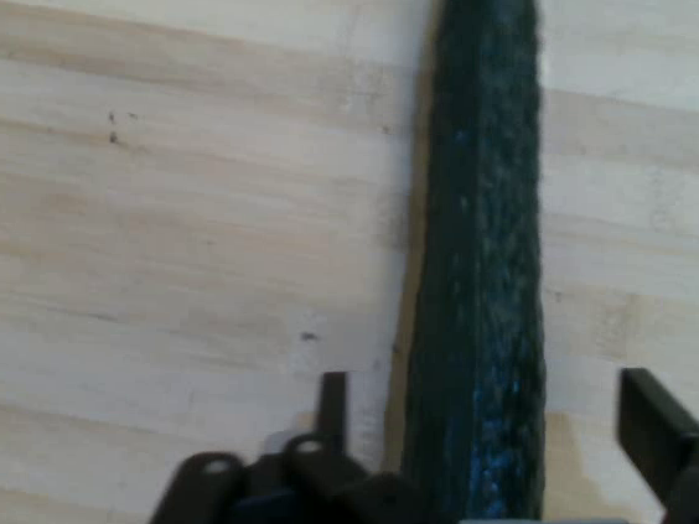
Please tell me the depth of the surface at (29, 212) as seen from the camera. 24.6 centimeters
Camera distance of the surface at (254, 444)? 22.2 centimeters
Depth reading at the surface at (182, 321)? 23.5 centimeters
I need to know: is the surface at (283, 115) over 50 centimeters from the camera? no
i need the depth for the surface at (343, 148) 25.7 centimeters
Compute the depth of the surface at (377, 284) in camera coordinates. 24.0 centimeters
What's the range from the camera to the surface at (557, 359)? 23.4 centimeters
